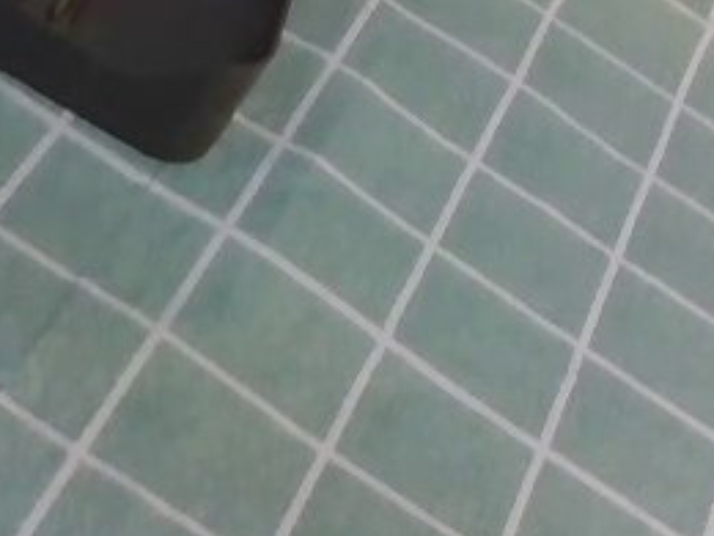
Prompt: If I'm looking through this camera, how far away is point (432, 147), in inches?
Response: roughly 18.2 in

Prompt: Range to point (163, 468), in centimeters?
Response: roughly 35.6 cm

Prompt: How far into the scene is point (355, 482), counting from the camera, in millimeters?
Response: roughly 380 mm

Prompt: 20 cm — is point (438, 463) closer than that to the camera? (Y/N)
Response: N

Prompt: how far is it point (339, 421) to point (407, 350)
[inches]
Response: roughly 1.3 in

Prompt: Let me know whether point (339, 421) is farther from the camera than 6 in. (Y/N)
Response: Y

